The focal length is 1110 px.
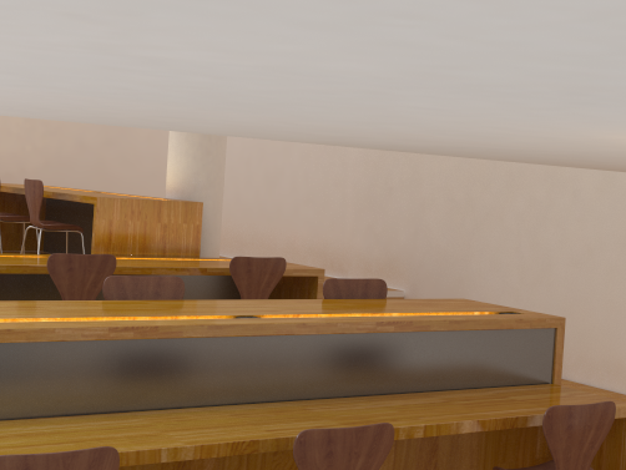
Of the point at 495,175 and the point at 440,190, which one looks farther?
the point at 440,190

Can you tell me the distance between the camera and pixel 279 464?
438 centimetres

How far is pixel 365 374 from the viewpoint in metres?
4.62

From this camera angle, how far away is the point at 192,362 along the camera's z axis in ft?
13.8

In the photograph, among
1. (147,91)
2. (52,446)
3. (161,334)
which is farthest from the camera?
(161,334)

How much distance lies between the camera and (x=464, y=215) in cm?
804

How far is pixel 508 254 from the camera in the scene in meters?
7.63

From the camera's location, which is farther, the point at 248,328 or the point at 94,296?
the point at 94,296

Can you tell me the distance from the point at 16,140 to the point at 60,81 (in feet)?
32.7

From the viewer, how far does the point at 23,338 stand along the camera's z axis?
12.6ft

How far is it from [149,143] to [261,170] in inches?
55.7

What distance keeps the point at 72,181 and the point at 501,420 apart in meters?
7.43

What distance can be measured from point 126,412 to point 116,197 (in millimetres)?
3530

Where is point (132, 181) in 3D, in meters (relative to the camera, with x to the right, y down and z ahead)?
(-1.81, -0.54, 11.30)

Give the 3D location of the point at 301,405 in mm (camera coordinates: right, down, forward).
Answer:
(-44, 665, 4340)

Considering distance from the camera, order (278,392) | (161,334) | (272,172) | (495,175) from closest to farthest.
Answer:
(161,334) → (278,392) → (495,175) → (272,172)

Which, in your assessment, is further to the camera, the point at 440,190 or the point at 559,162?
the point at 440,190

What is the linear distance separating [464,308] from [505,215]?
2.45 meters

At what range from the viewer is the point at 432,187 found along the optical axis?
837 cm

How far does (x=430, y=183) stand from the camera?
27.5 feet

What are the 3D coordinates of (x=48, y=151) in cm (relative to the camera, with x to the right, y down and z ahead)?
(-255, -81, 1082)

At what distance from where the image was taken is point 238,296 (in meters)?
7.81

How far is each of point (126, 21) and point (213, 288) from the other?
715 cm
